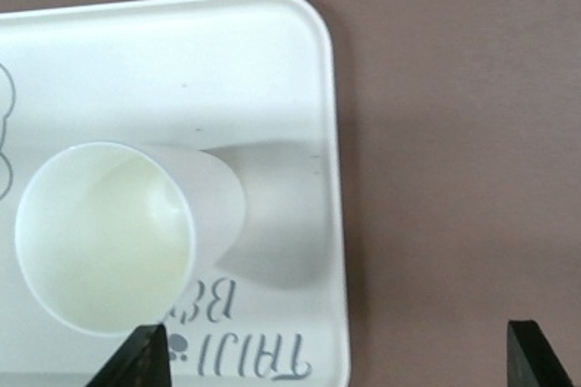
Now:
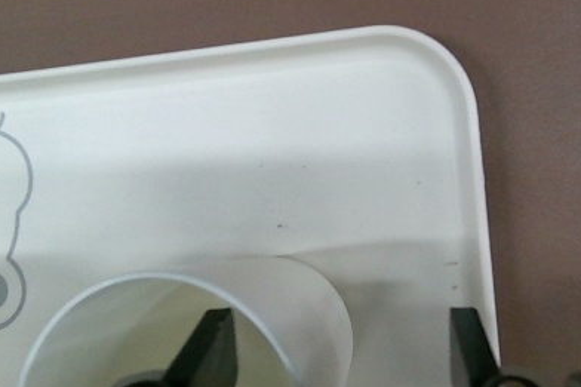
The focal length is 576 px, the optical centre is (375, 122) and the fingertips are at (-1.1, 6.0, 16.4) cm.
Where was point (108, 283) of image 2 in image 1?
[72, 150]
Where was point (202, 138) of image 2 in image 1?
[141, 66]
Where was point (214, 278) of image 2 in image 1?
[149, 153]
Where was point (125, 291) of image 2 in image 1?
[86, 159]
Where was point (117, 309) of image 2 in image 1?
[80, 172]
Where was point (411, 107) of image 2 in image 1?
[290, 48]
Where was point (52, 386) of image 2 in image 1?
[32, 233]
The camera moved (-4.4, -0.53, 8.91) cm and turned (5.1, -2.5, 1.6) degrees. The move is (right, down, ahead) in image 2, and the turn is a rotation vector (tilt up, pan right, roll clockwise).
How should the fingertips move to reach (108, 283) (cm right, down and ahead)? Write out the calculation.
In image 1: (72, 150)
Lens distortion: small
Without the rotation = (72, 150) rotated by (-5.1, 2.5, -1.6) degrees = (102, 209)
Parallax in y = 209 - 283 = -74 px
Pixels from centre = 209 - 122 = 87 px
Depth = (focal length · move down - pixels from centre · move ahead) / parallax = (576 · (-0.53) - 87 · 8.91) / (-74) = (-305.28 - 775.17) / (-74) = -1080.45 / (-74) = 14.6 cm
Right of the camera = (x - centre x) · depth / focal length = (108 - 375) · 14.6 / 576 = -6.8 cm
Down from the camera = (y - centre y) · depth / focal length = (283 - 122) · 14.6 / 576 = 4.1 cm
From the fingertips = (right, down, depth) - fingertips = (-6.8, 4.1, 14.6) - (-1.1, 6.0, 16.4) = (-5.7, -1.9, -1.8) cm
If I closed now, would that point be between the fingertips? no
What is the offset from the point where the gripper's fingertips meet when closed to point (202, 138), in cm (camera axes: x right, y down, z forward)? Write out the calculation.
In image 1: (141, 66)
Lens distortion: small
Without the rotation = (141, 66) rotated by (-5.1, 2.5, -1.6) degrees = (170, 124)
Parallax in x = 170 - 202 = -32 px
Pixels from centre = 170 - 375 = -205 px
Depth = (focal length · move right - pixels from centre · move ahead) / parallax = (576 · (-4.4) - (-205) · 8.91) / (-32) = (-2534.4 - (-1826.55)) / (-32) = -707.85 / (-32) = 22.1 cm
Right of the camera = (x - centre x) · depth / focal length = (202 - 375) · 22.1 / 576 = -6.6 cm
Down from the camera = (y - centre y) · depth / focal length = (138 - 122) · 22.1 / 576 = 0.6 cm
From the fingertips = (right, down, depth) - fingertips = (-6.6, 0.6, 22.1) - (-1.1, 6.0, 16.4) = (-5.5, -5.4, 5.7) cm
If I closed now, would that point be between the fingertips? no
